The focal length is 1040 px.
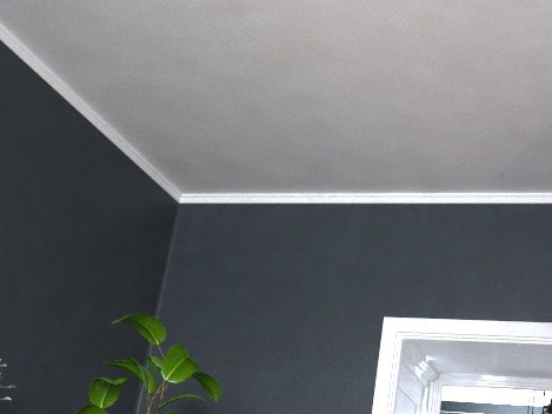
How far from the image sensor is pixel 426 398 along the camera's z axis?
20.0ft

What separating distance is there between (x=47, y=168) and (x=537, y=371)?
9.48ft

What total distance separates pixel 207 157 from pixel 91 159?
0.64m

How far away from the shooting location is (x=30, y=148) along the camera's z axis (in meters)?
4.96

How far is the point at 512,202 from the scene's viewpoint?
5486 millimetres

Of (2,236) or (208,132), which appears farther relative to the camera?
(208,132)

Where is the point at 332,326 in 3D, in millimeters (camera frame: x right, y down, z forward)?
(304, 642, 5588)

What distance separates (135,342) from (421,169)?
6.02 ft

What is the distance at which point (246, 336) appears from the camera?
575cm

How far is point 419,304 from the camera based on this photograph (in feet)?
17.9

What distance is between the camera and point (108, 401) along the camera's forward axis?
4701 millimetres

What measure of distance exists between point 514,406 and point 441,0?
6.63 meters

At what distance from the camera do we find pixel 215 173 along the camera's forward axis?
19.4 ft

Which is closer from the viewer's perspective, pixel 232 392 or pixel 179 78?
pixel 179 78

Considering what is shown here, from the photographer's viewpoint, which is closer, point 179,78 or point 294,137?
point 179,78

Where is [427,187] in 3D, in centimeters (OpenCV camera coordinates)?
(82, -11, 561)

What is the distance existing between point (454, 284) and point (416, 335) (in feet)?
1.13

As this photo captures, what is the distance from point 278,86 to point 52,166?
3.83 feet

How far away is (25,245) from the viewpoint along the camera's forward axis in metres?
4.92

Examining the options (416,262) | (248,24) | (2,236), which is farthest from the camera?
(416,262)

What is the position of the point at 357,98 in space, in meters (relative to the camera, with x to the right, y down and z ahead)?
(0.38, -0.50, 4.81)

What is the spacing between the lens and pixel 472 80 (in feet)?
14.7

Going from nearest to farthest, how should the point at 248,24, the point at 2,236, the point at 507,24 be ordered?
the point at 507,24, the point at 248,24, the point at 2,236
